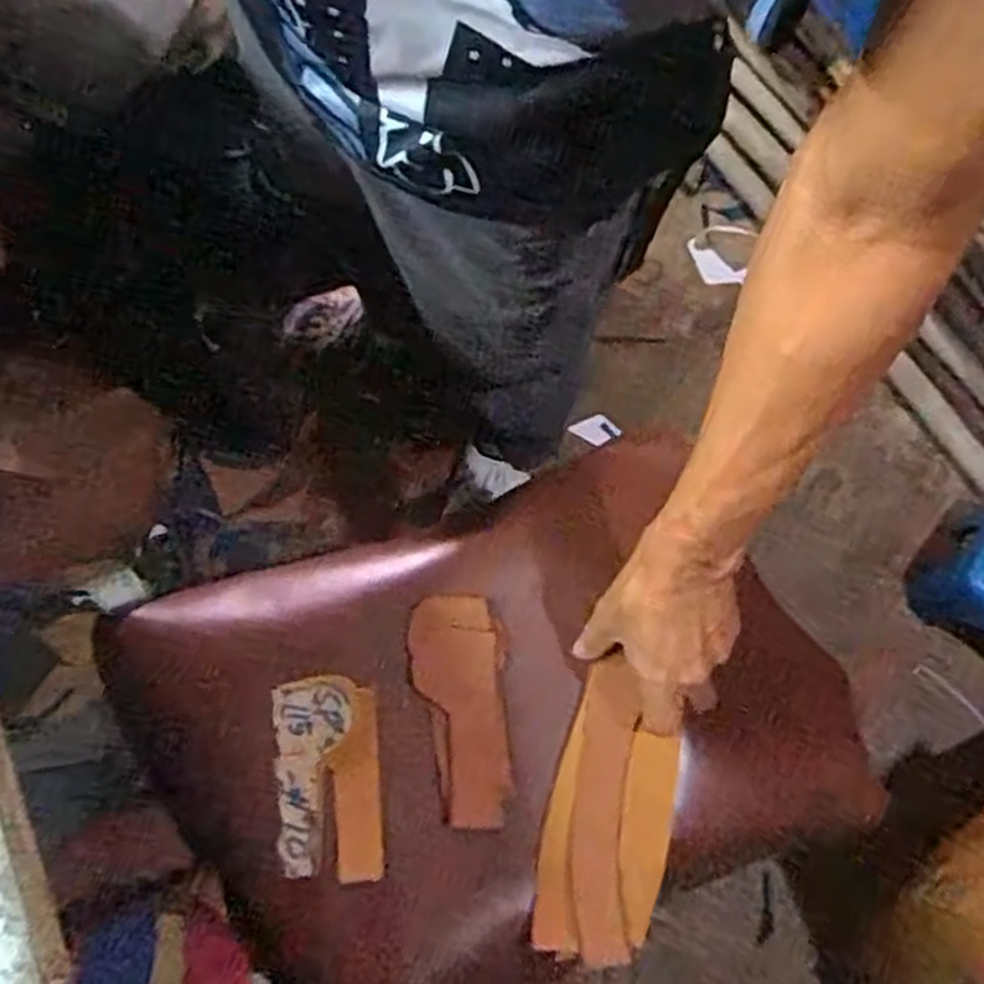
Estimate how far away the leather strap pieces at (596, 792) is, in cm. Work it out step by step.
Endpoints: (620, 652), (559, 956)
Actual size ≈ 20.6 cm
Apparent size = √((620 − 559)² + (956 − 652)²) = 310 px
Focal length ≈ 880 px
Depth = focal length × actual size ÷ apparent size = 880 × 20.6 ÷ 310 = 58.5 cm
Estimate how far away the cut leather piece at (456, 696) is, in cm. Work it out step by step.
Endpoints: (451, 594), (466, 829)
Actual size ≈ 16.4 cm
Apparent size = √((466 − 451)² + (829 − 594)²) = 235 px
Depth = focal length × actual size ÷ apparent size = 880 × 16.4 ÷ 235 = 61.4 cm
